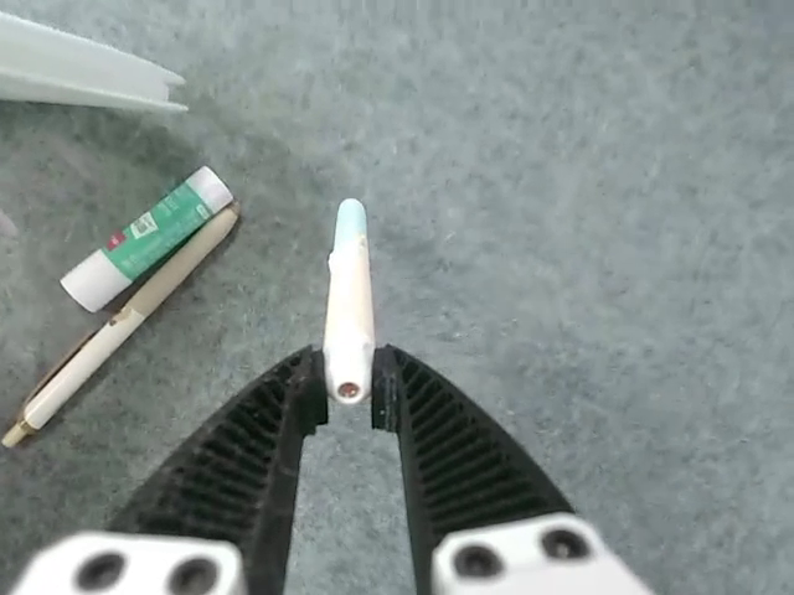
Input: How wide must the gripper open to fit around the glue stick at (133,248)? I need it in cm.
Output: 1.8 centimeters
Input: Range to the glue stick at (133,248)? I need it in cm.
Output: 24.2 centimeters
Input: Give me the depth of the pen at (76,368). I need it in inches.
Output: 9.5 inches
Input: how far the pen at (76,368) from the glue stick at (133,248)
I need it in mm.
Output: 57 millimeters
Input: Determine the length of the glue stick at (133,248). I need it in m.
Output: 0.078 meters
